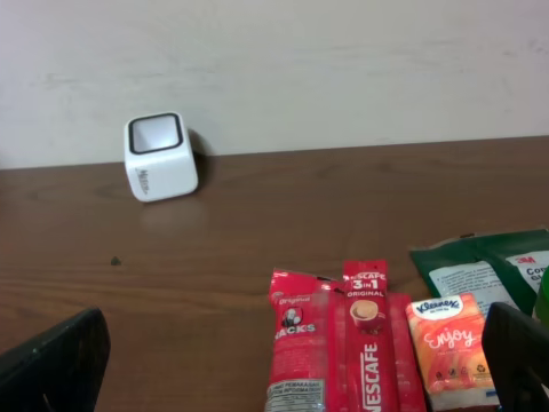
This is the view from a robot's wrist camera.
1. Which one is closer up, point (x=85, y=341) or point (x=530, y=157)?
Point (x=85, y=341)
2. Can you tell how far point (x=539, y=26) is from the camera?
49.4 cm
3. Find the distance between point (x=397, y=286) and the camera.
33.1 cm
